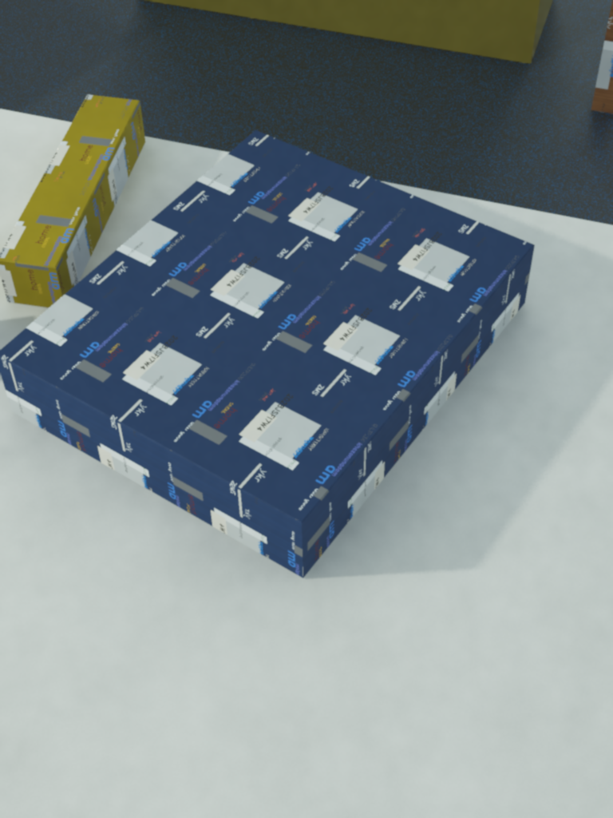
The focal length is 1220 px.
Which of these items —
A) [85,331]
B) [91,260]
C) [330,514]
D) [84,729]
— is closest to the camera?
[84,729]

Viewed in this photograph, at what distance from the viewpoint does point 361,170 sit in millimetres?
2248

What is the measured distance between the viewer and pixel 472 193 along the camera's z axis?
2.201 metres

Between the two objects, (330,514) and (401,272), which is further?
(401,272)

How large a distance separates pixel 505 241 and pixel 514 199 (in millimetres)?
1439

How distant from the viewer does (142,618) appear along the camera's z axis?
676 millimetres

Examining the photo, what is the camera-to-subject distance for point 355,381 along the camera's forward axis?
717 millimetres

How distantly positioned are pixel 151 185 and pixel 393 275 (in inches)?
9.55

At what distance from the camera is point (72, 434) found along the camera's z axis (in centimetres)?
74.6

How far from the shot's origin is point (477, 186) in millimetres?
2214

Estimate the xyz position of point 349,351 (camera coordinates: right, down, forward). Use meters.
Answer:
(0.026, -0.035, 0.733)

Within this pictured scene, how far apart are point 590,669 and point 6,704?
0.310 m

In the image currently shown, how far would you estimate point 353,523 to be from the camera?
0.716 meters

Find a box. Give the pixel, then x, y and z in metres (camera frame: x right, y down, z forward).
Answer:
(73,202), at (-0.163, -0.144, 0.850)

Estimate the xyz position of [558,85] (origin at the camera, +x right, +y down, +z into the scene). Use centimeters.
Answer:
(49.9, -64.2, 241.7)

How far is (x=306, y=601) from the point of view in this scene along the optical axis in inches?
26.85

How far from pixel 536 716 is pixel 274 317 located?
0.283 metres

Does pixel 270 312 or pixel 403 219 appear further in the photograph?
pixel 403 219
